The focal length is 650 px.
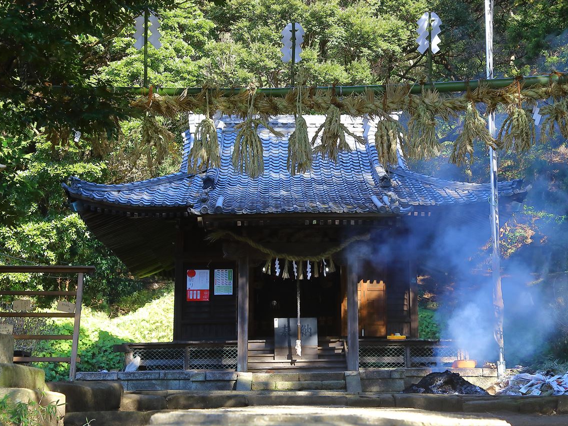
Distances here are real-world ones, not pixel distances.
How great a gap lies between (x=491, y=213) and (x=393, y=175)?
88.7 inches

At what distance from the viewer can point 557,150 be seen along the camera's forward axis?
63.6ft

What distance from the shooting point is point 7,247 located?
811 inches

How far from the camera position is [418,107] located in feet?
20.9

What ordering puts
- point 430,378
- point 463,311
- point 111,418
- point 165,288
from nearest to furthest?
1. point 111,418
2. point 430,378
3. point 463,311
4. point 165,288

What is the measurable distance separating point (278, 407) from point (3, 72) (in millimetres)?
4514

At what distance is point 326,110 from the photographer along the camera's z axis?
6446 millimetres

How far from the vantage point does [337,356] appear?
1282 centimetres

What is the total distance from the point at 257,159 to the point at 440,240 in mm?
9008

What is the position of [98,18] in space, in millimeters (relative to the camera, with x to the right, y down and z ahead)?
(-2017, -2110, 7055)

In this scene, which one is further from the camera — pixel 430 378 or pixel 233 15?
pixel 233 15

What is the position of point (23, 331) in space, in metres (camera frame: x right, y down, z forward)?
(-6.91, 3.16, 17.29)

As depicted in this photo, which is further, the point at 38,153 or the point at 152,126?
the point at 38,153

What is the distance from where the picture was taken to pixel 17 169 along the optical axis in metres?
9.13

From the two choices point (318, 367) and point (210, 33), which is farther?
point (210, 33)

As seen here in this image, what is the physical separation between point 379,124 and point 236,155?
1.48 meters

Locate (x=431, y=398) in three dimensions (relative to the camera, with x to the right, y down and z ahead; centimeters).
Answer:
(166, 209, 724)

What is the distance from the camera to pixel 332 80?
80.4 ft

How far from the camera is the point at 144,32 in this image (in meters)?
6.95

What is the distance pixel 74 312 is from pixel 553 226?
47.2 feet

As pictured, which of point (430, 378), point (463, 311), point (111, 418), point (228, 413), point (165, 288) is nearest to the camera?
point (228, 413)

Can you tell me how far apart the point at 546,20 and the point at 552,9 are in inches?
14.7

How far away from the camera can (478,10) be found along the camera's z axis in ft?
88.3
